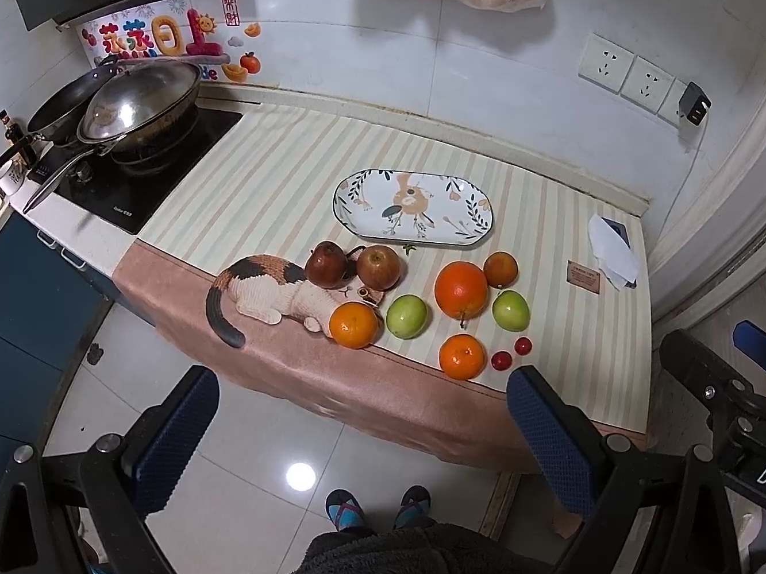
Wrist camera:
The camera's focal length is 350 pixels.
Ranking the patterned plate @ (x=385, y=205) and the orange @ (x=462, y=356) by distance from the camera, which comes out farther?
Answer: patterned plate
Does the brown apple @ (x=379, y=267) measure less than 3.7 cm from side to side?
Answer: No.
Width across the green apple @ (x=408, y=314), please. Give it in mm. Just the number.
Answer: 53
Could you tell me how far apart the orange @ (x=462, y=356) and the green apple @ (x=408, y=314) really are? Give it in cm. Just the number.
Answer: 9.0
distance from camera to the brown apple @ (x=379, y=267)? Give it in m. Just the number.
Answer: 0.489
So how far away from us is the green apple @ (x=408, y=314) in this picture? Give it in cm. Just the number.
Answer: 45.7
